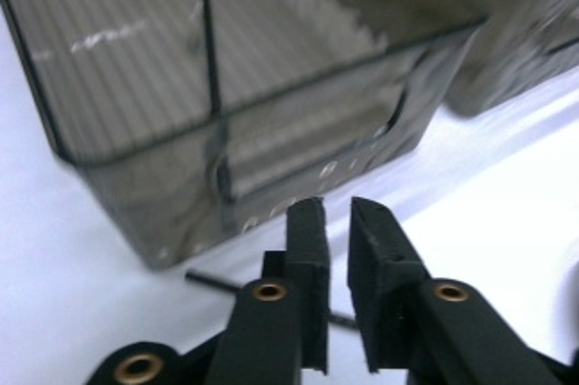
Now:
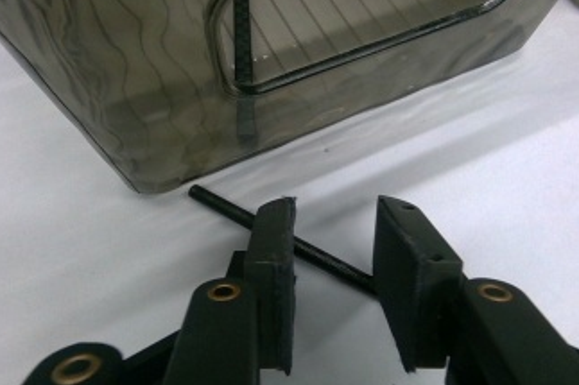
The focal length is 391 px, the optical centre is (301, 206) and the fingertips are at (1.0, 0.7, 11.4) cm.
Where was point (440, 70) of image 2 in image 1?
[361, 168]
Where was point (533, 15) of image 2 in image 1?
[418, 128]
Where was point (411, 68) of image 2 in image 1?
[342, 169]
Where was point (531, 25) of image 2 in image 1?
[419, 134]
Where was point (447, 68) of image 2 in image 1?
[365, 166]
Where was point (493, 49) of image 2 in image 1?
[396, 150]
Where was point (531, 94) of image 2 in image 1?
[426, 179]
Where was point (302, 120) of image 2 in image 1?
[267, 211]
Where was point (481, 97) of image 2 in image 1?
[392, 183]
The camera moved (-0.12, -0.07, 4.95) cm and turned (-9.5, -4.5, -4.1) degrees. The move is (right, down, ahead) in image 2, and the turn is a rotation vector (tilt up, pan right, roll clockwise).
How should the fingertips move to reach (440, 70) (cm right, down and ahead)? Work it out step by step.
In image 1: (361, 168)
Lens distortion: small
With the camera's turn undone = (361, 168) rotated by (9.5, 4.5, 4.1) degrees = (400, 106)
Parallax in x = 400 − 440 = -40 px
Pixels from centre = 400 − 301 = 99 px
Depth = (focal length × move right − pixels from centre × move ahead) ÷ parallax = (391 × (-0.12) − 99 × 4.95) ÷ (-40) = (-46.92 − 490.05) ÷ (-40) = -536.97 ÷ (-40) = 13.4 cm
Right of the camera = (x − centre x) × depth ÷ focal length = (440 − 301) × 13.4 ÷ 391 = 4.8 cm
Down from the camera = (y − centre y) × depth ÷ focal length = (70 − 206) × 13.4 ÷ 391 = -4.7 cm
From the fingertips = (right, down, depth) − fingertips = (4.8, -4.7, 13.4) − (1.0, 0.7, 11.4) = (3.8, -5.4, 2.0) cm
If I closed now, would that point be between the fingertips? no
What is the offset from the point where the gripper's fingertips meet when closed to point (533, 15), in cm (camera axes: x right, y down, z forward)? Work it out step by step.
In image 1: (418, 128)
Lens distortion: small
With the camera's turn undone = (418, 128) rotated by (9.5, 4.5, 4.1) degrees = (467, 65)
Parallax in x = 467 − 533 = -66 px
Pixels from centre = 467 − 301 = 166 px
Depth = (focal length × move right − pixels from centre × move ahead) ÷ parallax = (391 × (-0.12) − 166 × 4.95) ÷ (-66) = (-46.92 − 821.7) ÷ (-66) = -868.62 ÷ (-66) = 13.2 cm
Right of the camera = (x − centre x) × depth ÷ focal length = (533 − 301) × 13.2 ÷ 391 = 7.8 cm
Down from the camera = (y − centre y) × depth ÷ focal length = (15 − 206) × 13.2 ÷ 391 = -6.4 cm
From the fingertips = (right, down, depth) − fingertips = (7.8, -6.4, 13.2) − (1.0, 0.7, 11.4) = (6.8, -7.1, 1.8) cm
If I closed now, would that point be between the fingertips? no
